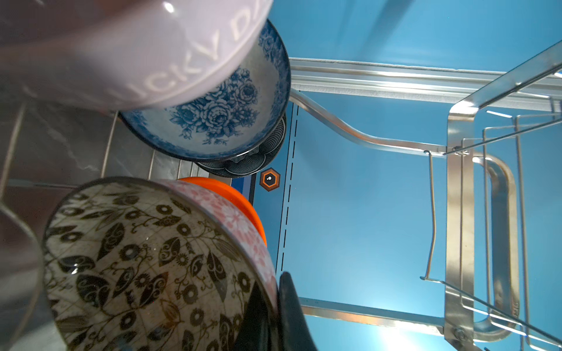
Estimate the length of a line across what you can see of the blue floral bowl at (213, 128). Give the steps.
Actual size ≈ 10.4 cm
Edge pixels: (156, 149), (289, 66)
Apparent size = sqrt((289 - 156)^2 + (149 - 66)^2) = 157 px
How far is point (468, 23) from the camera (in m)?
0.287
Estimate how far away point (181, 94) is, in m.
0.064
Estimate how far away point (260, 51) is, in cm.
15.9
